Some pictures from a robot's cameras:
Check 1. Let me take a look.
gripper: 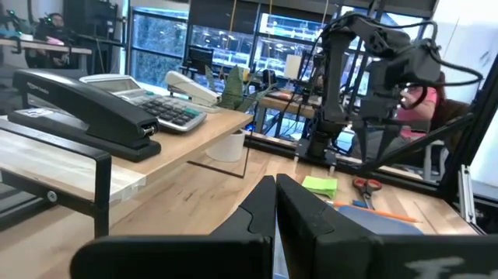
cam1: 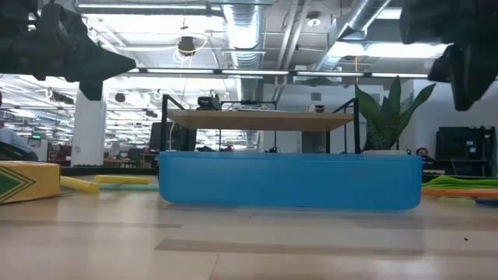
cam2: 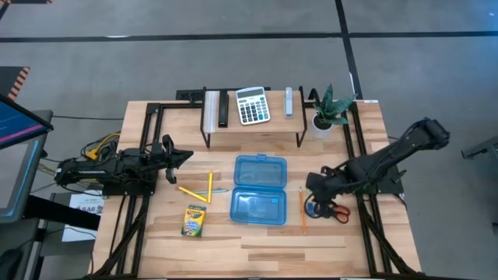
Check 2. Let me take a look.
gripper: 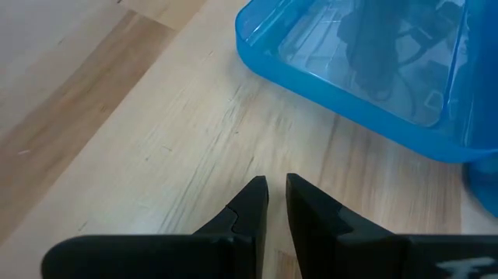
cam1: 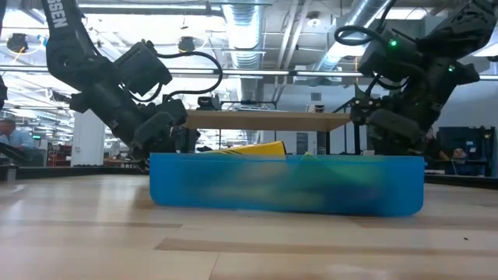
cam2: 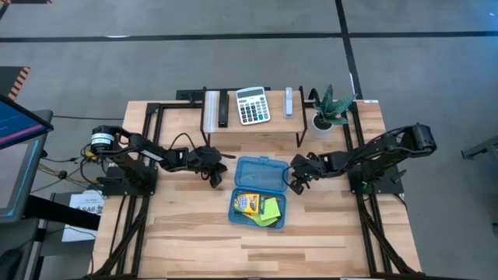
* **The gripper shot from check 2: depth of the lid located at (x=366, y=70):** 0.15 m
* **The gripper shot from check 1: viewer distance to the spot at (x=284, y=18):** 3.64 m
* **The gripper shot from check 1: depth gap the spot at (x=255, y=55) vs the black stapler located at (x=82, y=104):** 3.60 m
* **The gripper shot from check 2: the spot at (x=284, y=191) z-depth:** 0.11 m
